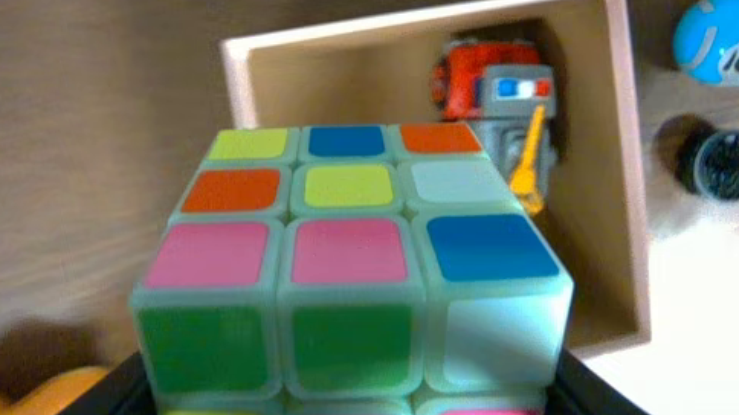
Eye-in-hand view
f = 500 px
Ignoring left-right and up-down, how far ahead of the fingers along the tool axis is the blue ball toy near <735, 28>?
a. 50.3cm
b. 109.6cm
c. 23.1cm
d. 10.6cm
c. 23.1cm
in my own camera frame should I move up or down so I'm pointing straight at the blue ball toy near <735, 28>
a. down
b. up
b. up
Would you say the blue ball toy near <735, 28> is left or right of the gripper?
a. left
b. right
b. right
